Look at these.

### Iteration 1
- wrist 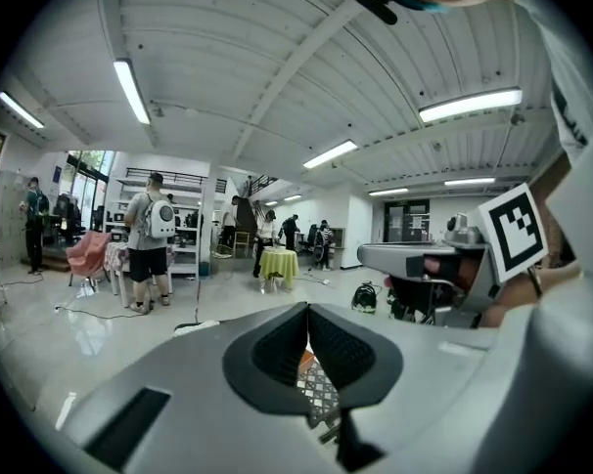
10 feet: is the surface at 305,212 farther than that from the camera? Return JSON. {"value": true}

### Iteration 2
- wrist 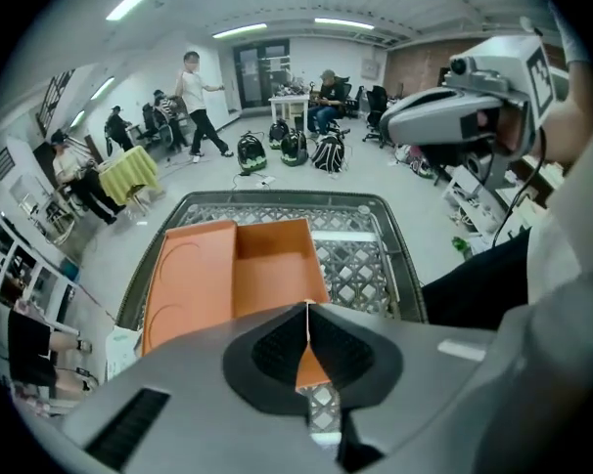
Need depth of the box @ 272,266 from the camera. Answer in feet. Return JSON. {"value_ft": 0.9}
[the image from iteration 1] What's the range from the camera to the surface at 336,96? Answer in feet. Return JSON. {"value_ft": 4.6}
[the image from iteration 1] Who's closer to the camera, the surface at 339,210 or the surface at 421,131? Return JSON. {"value": "surface at 421,131"}
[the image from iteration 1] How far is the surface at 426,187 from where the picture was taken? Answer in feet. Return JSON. {"value_ft": 10.8}
